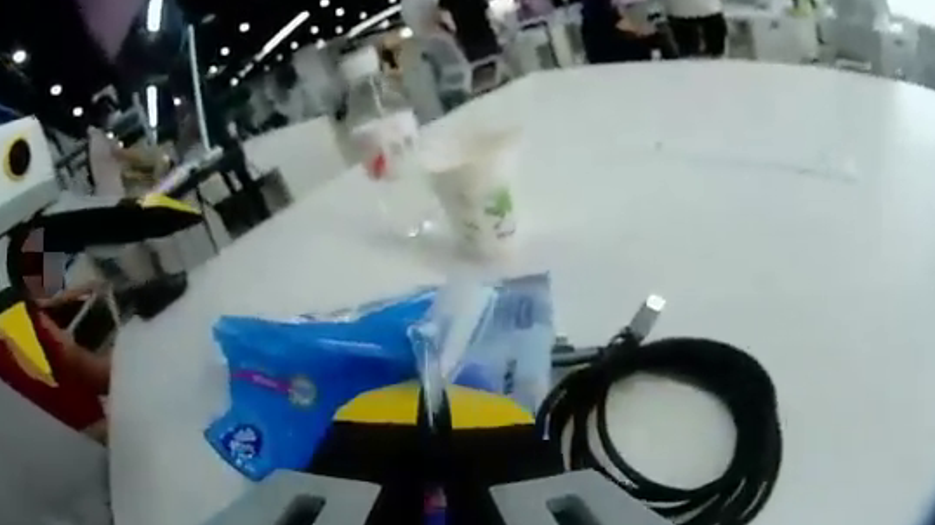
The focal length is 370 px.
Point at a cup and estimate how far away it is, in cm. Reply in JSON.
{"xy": [471, 169], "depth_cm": 24.3}
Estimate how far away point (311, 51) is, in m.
4.372
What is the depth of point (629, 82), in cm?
61.6
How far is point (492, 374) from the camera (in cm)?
17.3
